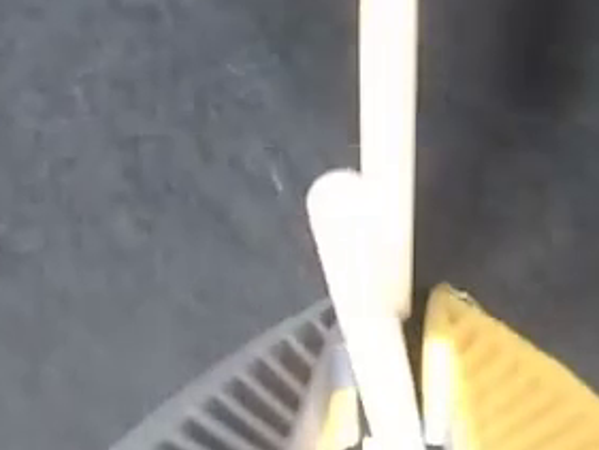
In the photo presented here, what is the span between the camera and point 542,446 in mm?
103

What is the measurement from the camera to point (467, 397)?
0.114 meters

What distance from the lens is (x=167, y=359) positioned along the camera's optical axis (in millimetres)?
170

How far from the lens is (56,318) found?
168mm

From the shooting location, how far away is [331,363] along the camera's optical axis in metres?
0.123

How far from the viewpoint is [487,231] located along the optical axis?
0.484ft

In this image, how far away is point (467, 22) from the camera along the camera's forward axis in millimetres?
129

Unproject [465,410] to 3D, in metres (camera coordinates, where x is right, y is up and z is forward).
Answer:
(0.019, -0.022, 0.112)

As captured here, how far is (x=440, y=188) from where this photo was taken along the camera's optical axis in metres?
0.144

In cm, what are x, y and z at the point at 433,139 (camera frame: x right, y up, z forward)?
(2.0, 1.3, 14.0)

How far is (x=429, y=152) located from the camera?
14.1 cm
